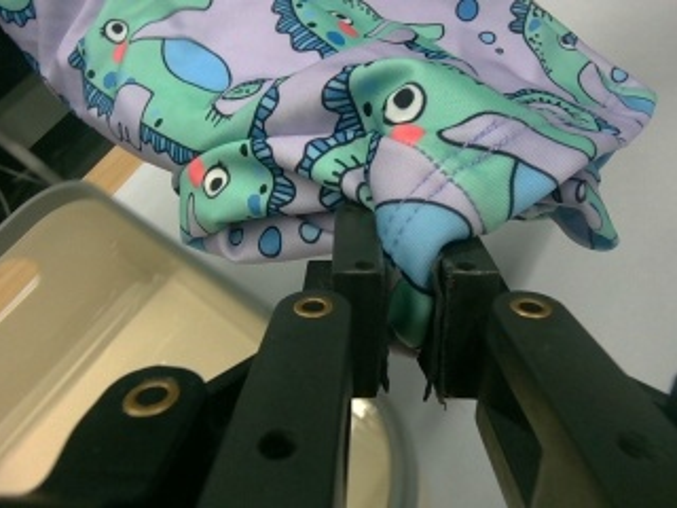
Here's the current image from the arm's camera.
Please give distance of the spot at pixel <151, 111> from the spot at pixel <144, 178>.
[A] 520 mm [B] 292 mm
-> B
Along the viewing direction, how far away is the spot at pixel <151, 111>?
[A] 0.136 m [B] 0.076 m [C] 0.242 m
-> A
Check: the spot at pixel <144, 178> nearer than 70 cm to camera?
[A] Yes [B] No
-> A
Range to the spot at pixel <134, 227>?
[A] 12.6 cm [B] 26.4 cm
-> B
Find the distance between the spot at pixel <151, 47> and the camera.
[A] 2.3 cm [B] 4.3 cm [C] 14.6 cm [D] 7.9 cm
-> C
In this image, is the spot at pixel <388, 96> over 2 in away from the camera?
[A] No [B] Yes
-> B
